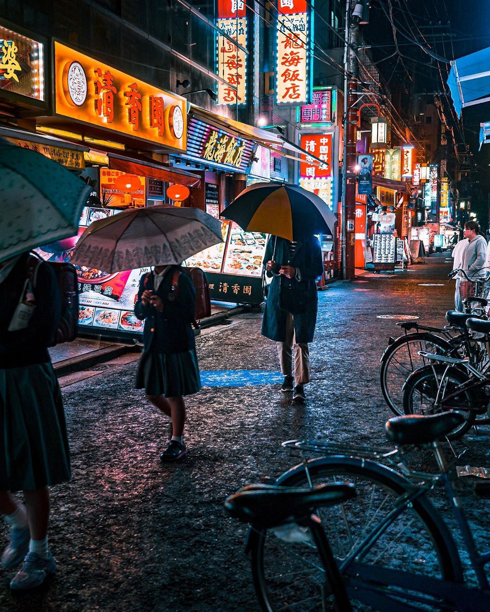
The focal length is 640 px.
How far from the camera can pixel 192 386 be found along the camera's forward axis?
5559 mm

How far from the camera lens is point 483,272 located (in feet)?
43.8

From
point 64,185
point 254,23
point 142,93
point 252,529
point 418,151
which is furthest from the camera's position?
point 418,151

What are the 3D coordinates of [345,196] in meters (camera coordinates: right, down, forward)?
(4.36, -4.74, 27.61)

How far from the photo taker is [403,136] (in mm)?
53188

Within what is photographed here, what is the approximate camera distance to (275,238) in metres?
7.59

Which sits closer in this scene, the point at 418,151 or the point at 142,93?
the point at 142,93

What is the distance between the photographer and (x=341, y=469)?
2.78 meters

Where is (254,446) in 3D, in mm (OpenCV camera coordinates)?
(87, 1318, 5973)

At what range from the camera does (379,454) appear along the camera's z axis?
8.99 feet

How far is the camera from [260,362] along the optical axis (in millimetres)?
10023

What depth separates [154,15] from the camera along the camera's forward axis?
52.8 feet

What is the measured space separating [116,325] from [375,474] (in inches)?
354

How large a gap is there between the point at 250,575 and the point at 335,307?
13953 millimetres

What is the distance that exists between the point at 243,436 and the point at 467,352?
2341 mm

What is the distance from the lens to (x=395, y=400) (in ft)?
24.0

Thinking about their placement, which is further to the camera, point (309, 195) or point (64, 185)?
point (309, 195)

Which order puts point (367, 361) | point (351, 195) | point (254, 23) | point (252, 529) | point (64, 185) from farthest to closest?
point (351, 195)
point (254, 23)
point (367, 361)
point (64, 185)
point (252, 529)

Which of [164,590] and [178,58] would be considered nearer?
[164,590]

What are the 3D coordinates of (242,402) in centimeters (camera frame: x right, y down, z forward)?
(-4, 116, 765)

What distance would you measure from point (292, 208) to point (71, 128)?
7.63m

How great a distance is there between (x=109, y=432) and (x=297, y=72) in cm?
1826

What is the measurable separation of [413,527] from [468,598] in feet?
5.09
